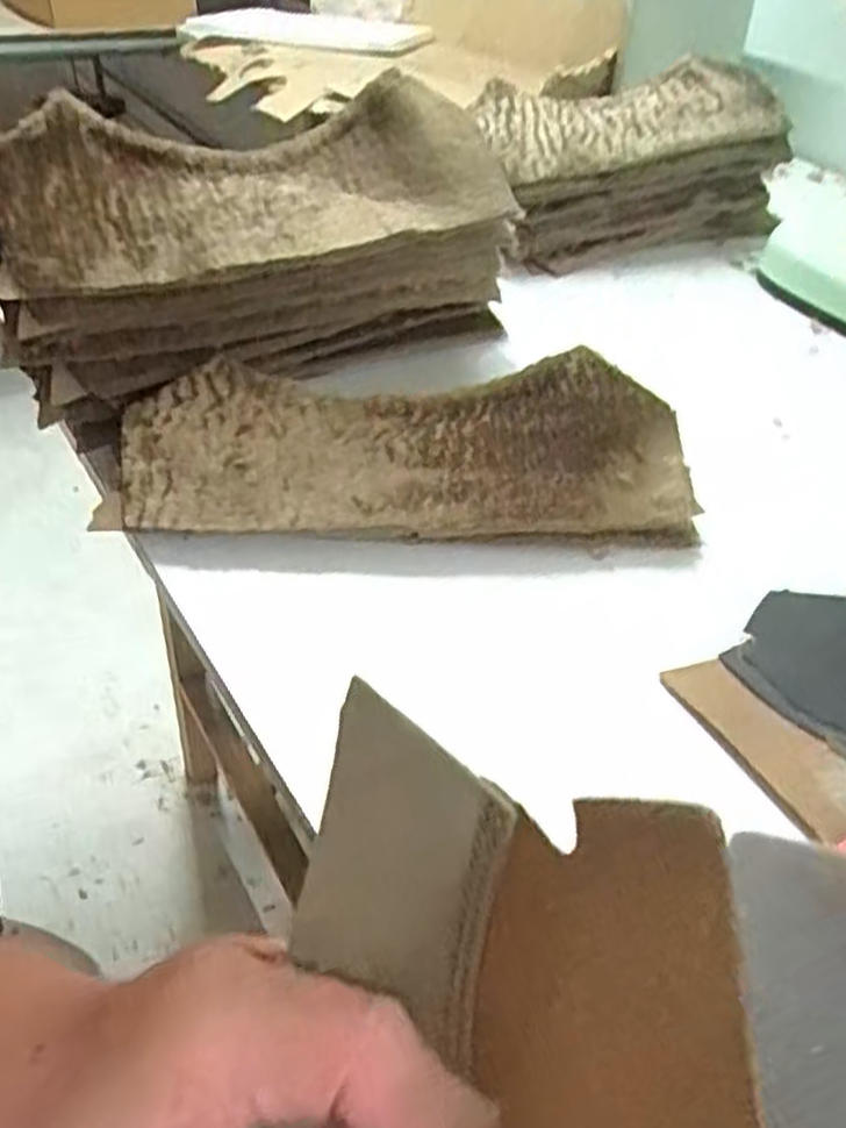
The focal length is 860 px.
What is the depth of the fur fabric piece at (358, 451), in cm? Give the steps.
Edge pixels: (119, 451), (681, 439)
Real span ≈ 34.8 cm
Span in pixels = √((681 - 119)² + (451 - 439)²) = 562 px
Depth = focal length × real span / span in pixels = 860 × 34.8 / 562 = 53.3 cm
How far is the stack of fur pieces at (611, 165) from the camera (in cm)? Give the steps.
Edge pixels: (507, 182), (789, 125)
Real span ≈ 29.4 cm
Span in pixels = √((789 - 507)² + (182 - 125)²) = 288 px
Depth = focal length × real span / span in pixels = 860 × 29.4 / 288 = 87.8 cm
